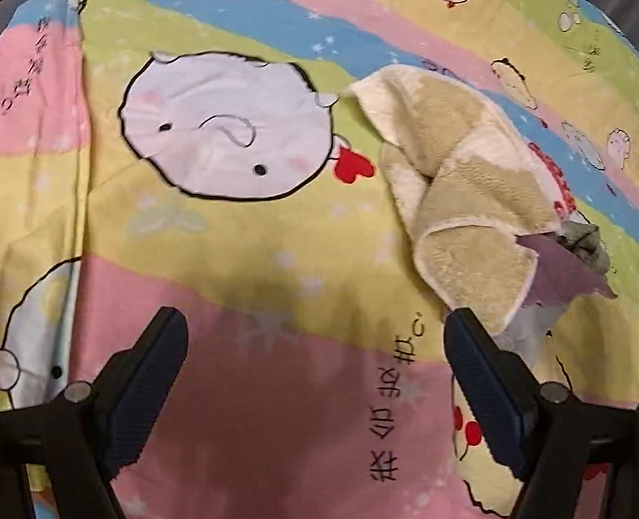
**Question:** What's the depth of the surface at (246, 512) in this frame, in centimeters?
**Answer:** 12.5 centimeters.

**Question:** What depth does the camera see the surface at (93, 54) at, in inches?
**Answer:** 8.1 inches.

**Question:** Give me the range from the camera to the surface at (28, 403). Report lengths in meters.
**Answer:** 0.097 meters.

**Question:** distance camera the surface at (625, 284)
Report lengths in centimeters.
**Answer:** 33.3 centimeters.

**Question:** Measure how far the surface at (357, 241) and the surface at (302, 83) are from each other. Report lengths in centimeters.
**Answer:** 13.9 centimeters.

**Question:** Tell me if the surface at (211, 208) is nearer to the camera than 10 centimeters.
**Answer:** No.

